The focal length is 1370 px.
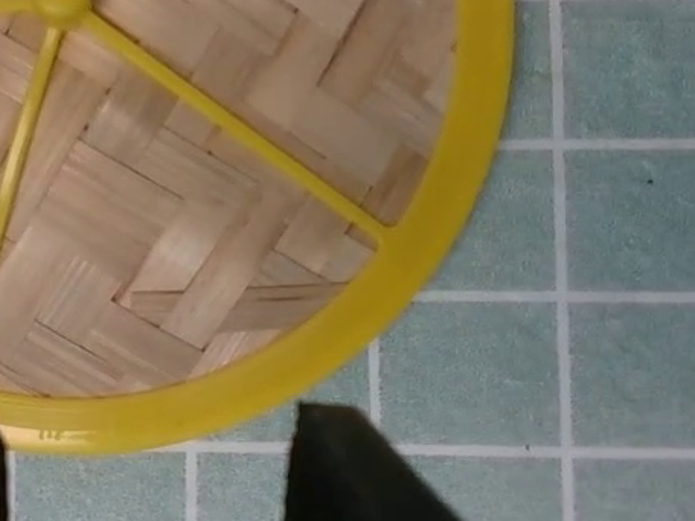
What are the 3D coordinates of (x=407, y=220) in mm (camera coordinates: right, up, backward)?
(14, 10, -344)

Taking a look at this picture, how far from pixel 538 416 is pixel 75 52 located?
14.9 centimetres

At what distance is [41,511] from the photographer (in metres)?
0.352

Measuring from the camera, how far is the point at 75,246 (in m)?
0.328

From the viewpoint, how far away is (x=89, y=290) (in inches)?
13.03

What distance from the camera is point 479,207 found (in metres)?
0.365

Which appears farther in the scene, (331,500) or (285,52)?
(285,52)

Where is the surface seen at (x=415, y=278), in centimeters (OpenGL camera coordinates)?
(1.6, -0.4, -34.5)

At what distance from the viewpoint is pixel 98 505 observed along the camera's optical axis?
0.353m

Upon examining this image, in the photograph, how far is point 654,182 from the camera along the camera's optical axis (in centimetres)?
37.0

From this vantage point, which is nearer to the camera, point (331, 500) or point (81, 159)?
point (331, 500)

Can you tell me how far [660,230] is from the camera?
14.56 inches

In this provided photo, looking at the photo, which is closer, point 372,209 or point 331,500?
point 331,500

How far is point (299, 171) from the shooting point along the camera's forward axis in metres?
0.336

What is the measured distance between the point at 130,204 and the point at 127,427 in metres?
0.055

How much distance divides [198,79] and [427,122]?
5.8 centimetres

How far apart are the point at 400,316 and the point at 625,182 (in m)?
0.067
